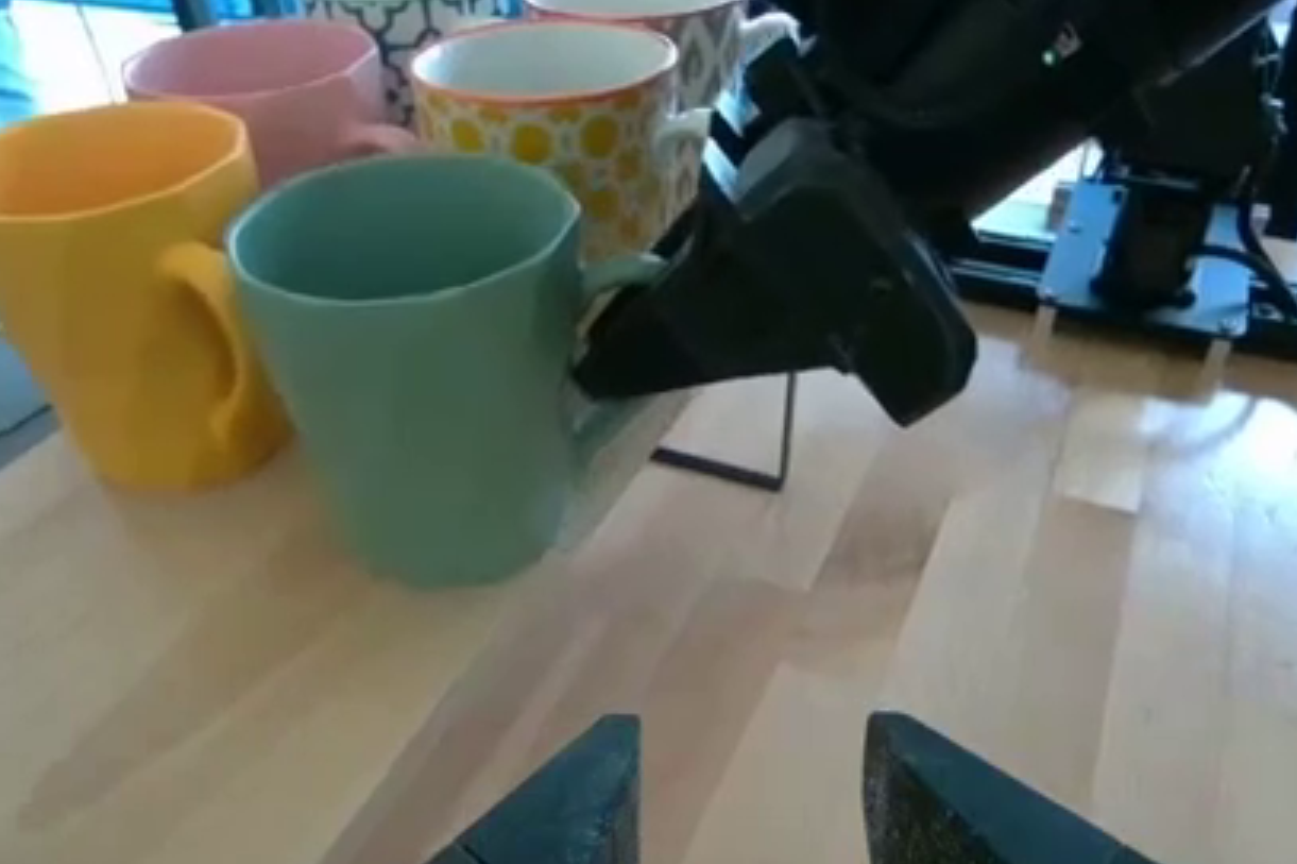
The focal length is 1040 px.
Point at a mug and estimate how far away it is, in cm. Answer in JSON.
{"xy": [441, 323], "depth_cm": 23.9}
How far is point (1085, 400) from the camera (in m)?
0.625
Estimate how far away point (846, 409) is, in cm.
62.3
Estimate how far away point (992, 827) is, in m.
0.078
